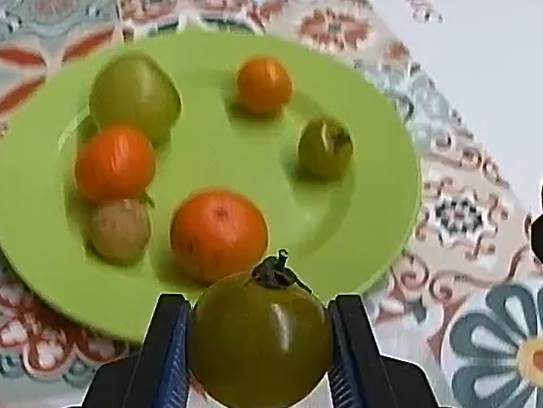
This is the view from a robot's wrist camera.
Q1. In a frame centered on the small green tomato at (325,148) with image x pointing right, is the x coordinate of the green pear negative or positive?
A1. negative

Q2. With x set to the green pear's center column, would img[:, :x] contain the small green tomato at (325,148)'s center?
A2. no

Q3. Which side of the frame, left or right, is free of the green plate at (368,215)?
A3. left

